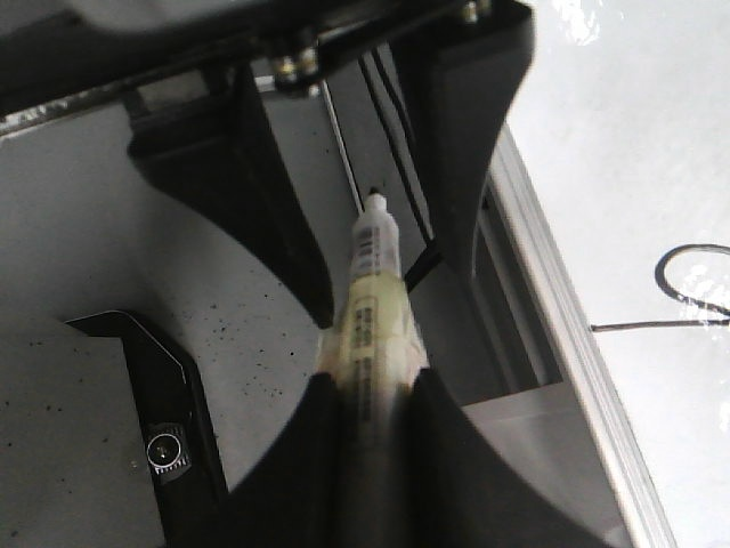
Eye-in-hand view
Q1. What's the depth of point (438, 472) in this frame, in cm? Reply in plain English.
A1. The depth of point (438, 472) is 7.6 centimetres.

Q2. Camera-to-point (611, 106) range, in cm? Reply in plain English.
A2. Relative to the camera, point (611, 106) sits at a depth of 30.0 centimetres.

Q3. Between point (212, 246) and point (671, 93), which is further from where the shot was taken? Reply in plain English.
A3. In terms of distance to the camera, between point (671, 93) and point (212, 246) the larger belongs to point (212, 246).

Q4. What distance is point (350, 376) from the camera at, in cm? Reply in plain English.
A4. Point (350, 376) is at a depth of 11.1 centimetres.

Q5. How far away does point (35, 289) sit from the point where this was shot, in cm? Reply in plain English.
A5. The distance between the lens and point (35, 289) is 102.3 centimetres.

Q6. How far from the camera would you say point (642, 381) is, in cm? Reply in plain English.
A6. The z-distance from the camera to point (642, 381) is 28.4 centimetres.

